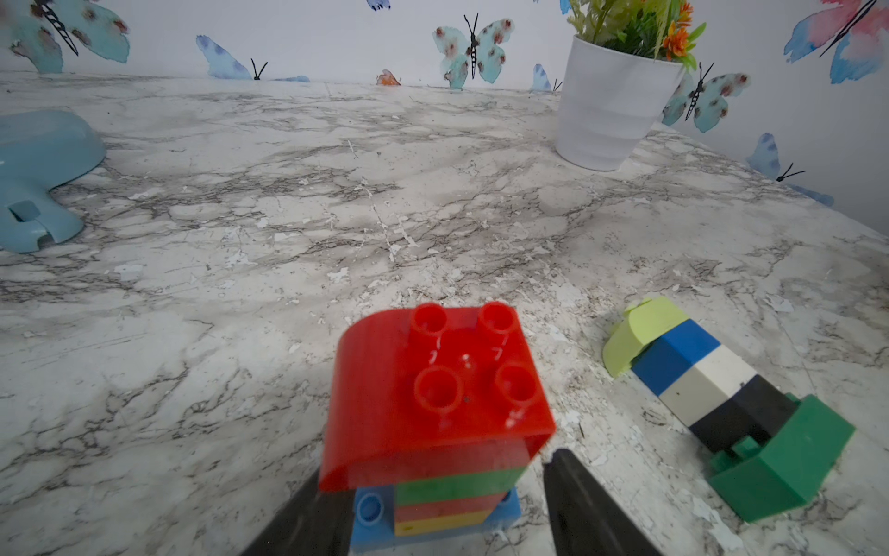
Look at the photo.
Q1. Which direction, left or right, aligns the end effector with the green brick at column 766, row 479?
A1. right

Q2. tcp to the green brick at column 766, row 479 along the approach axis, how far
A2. 2cm

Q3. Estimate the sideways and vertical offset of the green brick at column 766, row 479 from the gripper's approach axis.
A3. right 13cm, down 4cm

